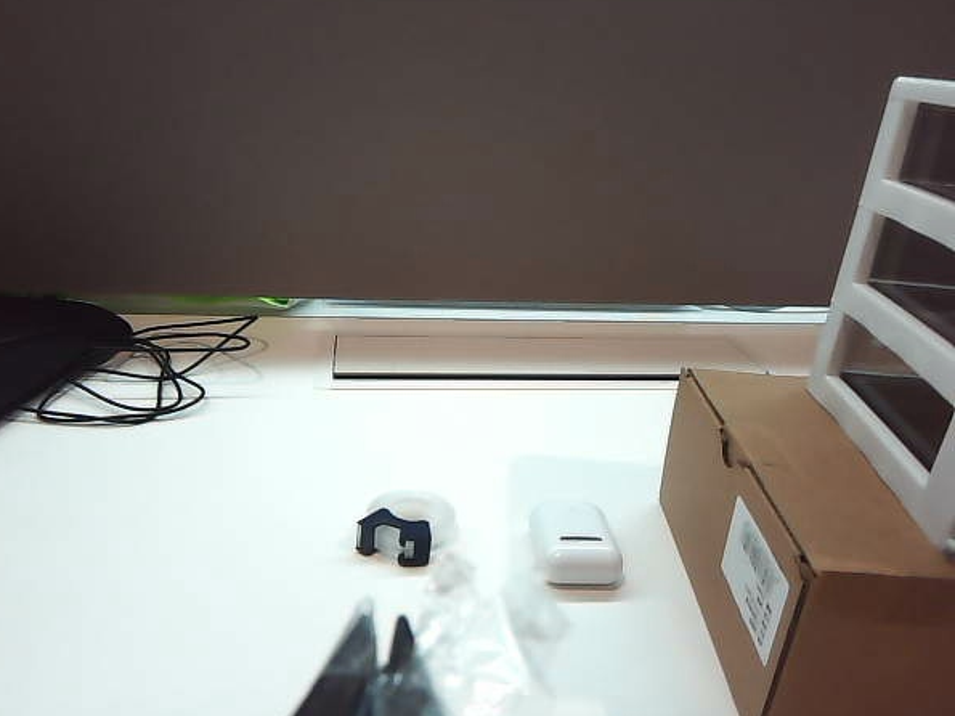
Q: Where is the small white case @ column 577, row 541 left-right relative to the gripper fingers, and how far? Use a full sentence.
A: To line the gripper up with the small white case @ column 577, row 541, it needs to move 3 inches to the right.
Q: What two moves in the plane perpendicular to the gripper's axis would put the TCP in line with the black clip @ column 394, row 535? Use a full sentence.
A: In the gripper frame, pointing the fingers straight at the black clip @ column 394, row 535 calls for a shift of 1 inch to the left and 8 inches down.
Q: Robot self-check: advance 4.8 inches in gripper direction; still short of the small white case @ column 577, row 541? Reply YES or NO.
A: YES
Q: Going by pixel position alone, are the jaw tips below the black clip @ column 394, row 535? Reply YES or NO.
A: YES.
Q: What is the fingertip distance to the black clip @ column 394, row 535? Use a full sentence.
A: The gap between the jaw tips and the black clip @ column 394, row 535 is about 12 inches.
